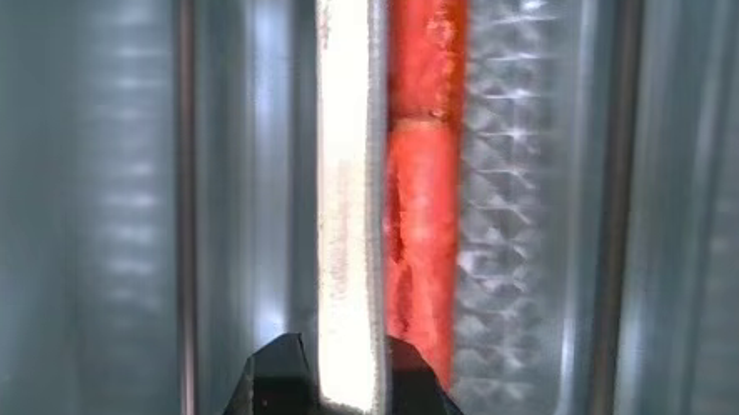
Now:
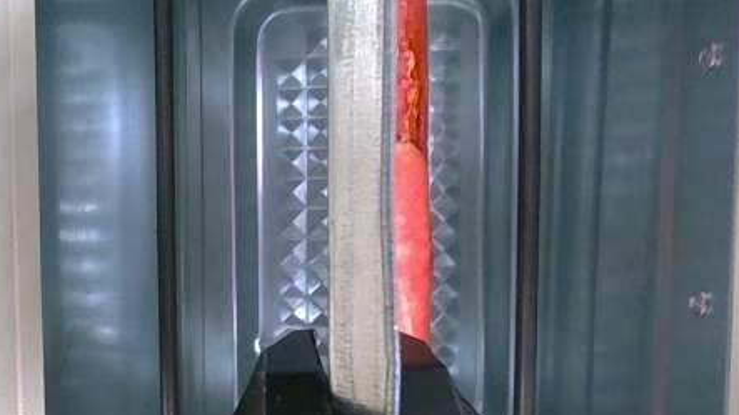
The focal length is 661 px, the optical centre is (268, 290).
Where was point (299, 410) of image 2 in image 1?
on the gripper
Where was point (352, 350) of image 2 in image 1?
moved
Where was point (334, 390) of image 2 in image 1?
on the gripper
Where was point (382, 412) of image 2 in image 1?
on the gripper
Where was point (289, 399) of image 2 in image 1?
on the gripper
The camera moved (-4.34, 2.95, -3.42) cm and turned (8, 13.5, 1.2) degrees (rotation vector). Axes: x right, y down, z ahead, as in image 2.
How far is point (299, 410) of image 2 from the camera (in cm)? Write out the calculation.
Same point in image 1: it moves with the camera, so can't triangulate
Depth by eye ≈ 6.8 cm
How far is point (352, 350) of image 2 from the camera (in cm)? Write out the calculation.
Same point in image 1: it moved, so can't triangulate
Depth by eye ≈ 6.7 cm
